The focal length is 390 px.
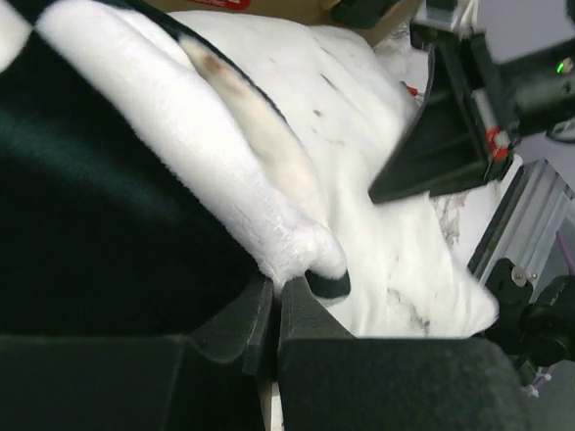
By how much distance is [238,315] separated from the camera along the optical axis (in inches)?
3.64

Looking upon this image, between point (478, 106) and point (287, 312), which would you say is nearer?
point (287, 312)

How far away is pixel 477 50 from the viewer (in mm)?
247

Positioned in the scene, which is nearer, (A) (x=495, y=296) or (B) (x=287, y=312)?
(B) (x=287, y=312)

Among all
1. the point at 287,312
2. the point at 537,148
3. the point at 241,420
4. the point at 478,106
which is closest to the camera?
the point at 241,420

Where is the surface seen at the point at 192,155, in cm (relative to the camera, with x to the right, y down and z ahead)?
(-2.9, -1.9, 12.1)

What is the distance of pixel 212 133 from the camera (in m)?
0.12

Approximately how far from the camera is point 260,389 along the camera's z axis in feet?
0.26

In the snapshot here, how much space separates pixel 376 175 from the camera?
10.61 inches

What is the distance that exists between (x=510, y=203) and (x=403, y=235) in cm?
39.9

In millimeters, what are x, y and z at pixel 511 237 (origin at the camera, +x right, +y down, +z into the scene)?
(330, 32, 550)

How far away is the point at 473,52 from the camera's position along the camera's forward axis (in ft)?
0.81

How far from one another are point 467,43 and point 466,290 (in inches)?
6.90

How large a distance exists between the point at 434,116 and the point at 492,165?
5.3 cm

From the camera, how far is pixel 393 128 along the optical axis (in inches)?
11.27

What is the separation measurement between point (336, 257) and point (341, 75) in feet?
0.60

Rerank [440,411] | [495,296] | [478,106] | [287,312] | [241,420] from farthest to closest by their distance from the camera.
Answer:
[495,296], [478,106], [287,312], [241,420], [440,411]

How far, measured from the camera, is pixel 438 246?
0.28 m

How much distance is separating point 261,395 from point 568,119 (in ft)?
0.88

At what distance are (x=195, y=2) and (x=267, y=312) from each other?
0.36 metres

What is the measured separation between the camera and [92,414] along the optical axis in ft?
0.10

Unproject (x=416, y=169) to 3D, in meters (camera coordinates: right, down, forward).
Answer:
(0.089, -0.031, 0.261)

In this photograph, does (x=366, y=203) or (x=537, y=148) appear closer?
(x=366, y=203)
